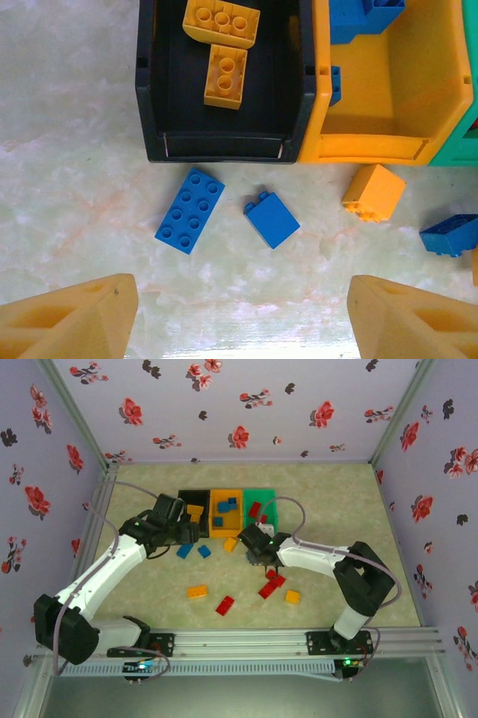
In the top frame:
Does the long blue brick located at (189, 210) sit on the left-hand side of the gripper in this picture? True or false?
True
Does the short blue brick located at (271, 219) sit on the left-hand side of the gripper in this picture? True or false?
False
Does the black bin located at (149, 89) sit on the left-hand side of the gripper in this picture? True or false?
True
How far should I advance the hand so its fingertips are level with the long blue brick located at (189, 210), in cm? Round it. Reply in plain English.
The approach-axis offset between the TCP and the long blue brick located at (189, 210) is 13 centimetres.
how far ahead of the gripper tips is the short blue brick located at (271, 219) along its axis
Use cm. Round it. Reply in plain English.
The forward distance from the fingertips along the tool axis to the short blue brick located at (271, 219) is 13 centimetres.
Along the approach axis only, how far from the fingertips to the black bin located at (149, 89), in cm? Round it. Reply in plain English.
Measured along the approach axis, the fingertips are short of the black bin located at (149, 89) by 12 centimetres.
wrist view, fingers at the black bin located at (149, 89), up or down? Reply in plain English.
In the gripper's camera frame, the direction toward the black bin located at (149, 89) is up.
